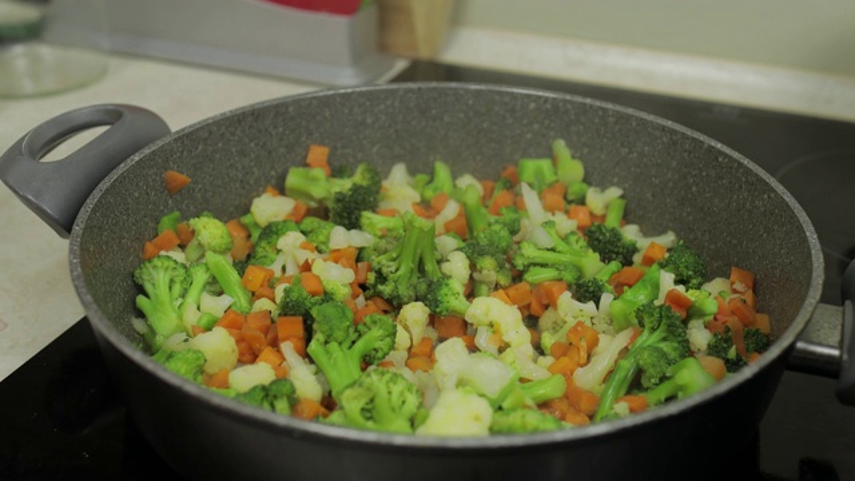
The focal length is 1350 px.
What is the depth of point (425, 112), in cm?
74.5
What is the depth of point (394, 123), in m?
0.745
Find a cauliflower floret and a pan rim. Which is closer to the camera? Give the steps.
Cauliflower floret: at (458, 414), depth ≈ 51.4 cm
Pan rim: at (422, 440), depth ≈ 46.5 cm
Comparison: 46.5 < 51.4
Closer to the camera: pan rim
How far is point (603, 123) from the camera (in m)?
0.722
